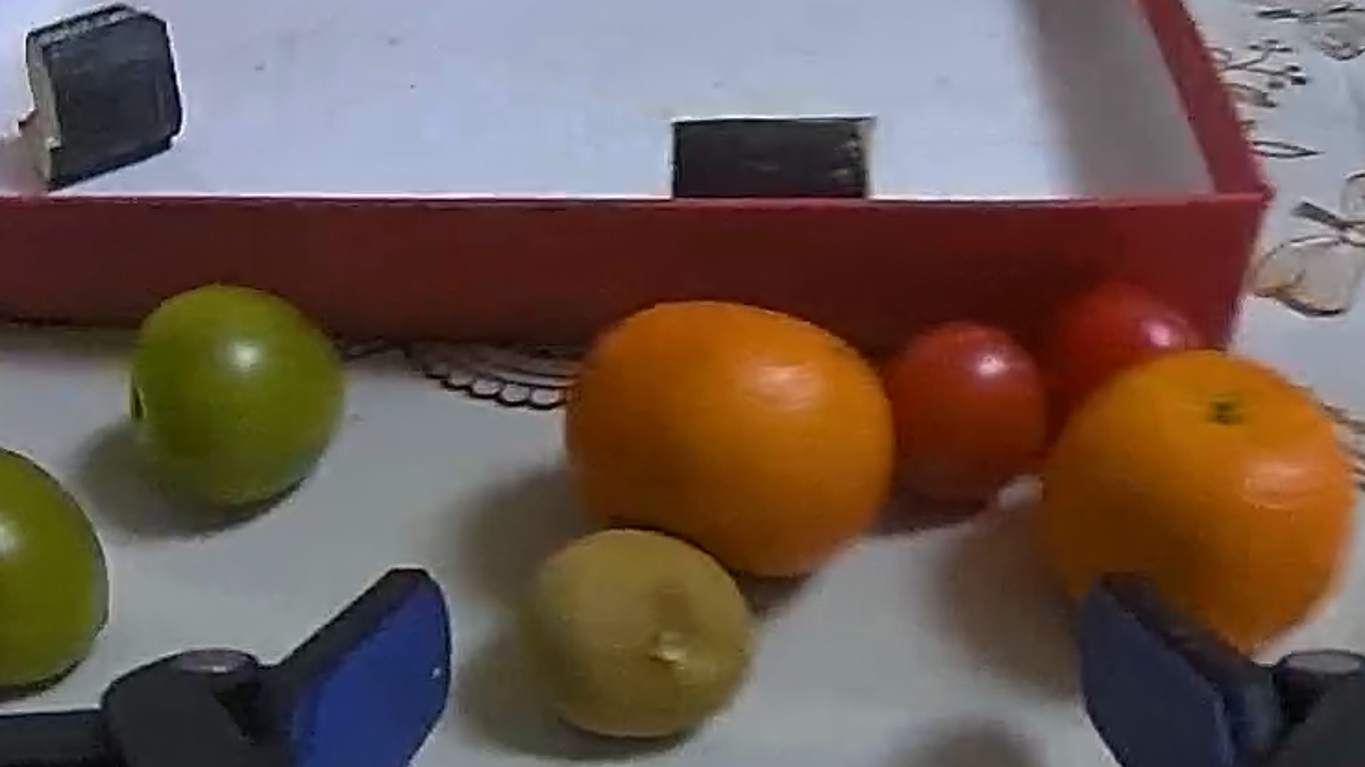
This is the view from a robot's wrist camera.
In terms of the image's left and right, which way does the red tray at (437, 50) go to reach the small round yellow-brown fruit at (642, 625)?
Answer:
right
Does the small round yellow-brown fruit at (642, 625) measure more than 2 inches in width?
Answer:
no
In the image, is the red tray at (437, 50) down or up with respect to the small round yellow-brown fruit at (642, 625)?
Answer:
up
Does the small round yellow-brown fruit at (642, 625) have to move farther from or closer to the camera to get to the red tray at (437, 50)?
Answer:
farther
